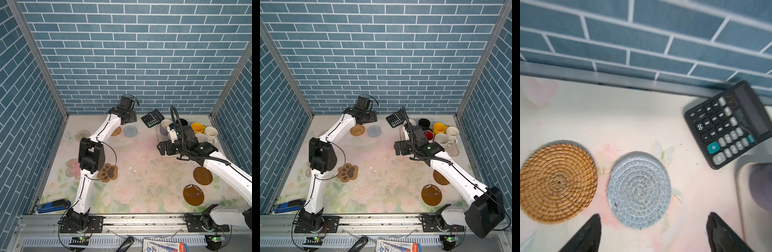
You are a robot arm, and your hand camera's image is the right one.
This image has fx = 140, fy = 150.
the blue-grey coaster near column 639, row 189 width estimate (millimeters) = 105
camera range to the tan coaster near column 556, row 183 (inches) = 8.1
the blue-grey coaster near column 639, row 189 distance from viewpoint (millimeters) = 229
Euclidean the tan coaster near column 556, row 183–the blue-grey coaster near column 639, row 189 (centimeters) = 12.1
